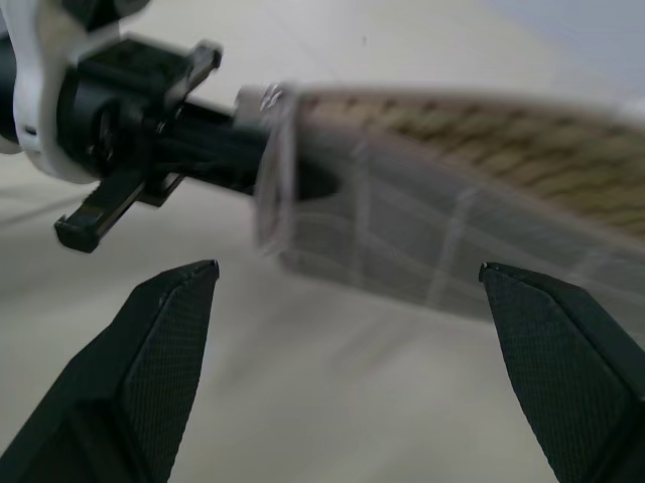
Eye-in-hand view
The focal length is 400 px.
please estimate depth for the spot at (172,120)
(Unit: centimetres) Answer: 16.3 centimetres
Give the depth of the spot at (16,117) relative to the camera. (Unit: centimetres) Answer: 14.4 centimetres
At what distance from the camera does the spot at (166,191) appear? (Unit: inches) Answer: 7.0 inches
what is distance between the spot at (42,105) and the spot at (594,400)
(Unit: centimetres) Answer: 18.1 centimetres
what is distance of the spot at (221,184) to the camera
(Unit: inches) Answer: 6.9 inches
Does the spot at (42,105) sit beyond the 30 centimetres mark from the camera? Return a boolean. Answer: false
